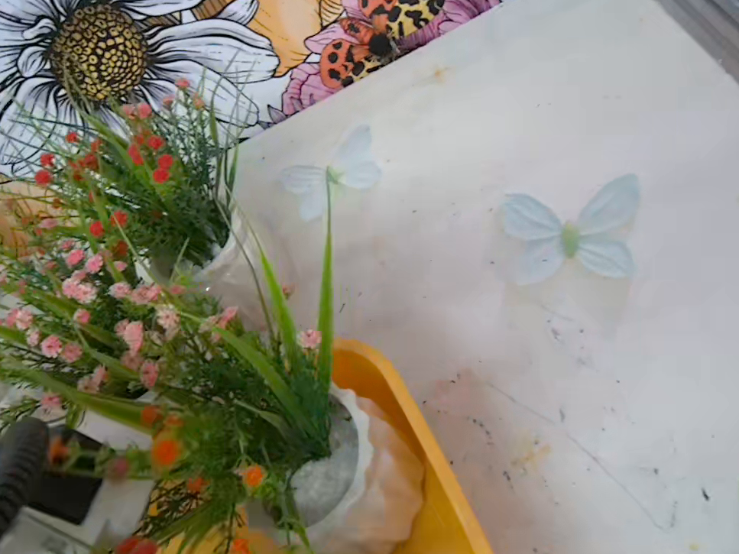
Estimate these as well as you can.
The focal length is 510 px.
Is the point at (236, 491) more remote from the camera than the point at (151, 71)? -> No.
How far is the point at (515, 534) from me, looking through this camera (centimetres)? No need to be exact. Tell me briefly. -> Roughly 29 cm from the viewpoint.
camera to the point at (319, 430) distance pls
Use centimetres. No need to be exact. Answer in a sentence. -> It's about 27 cm away.
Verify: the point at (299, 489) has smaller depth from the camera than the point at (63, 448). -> No.
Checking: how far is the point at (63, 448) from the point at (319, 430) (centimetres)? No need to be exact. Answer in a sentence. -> The distance is about 11 cm.
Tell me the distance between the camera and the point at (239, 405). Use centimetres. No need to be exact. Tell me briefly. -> About 25 cm.
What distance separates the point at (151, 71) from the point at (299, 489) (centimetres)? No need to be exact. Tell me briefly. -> roughly 45 cm
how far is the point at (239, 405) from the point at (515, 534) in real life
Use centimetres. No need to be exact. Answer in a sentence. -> That's roughly 17 cm.
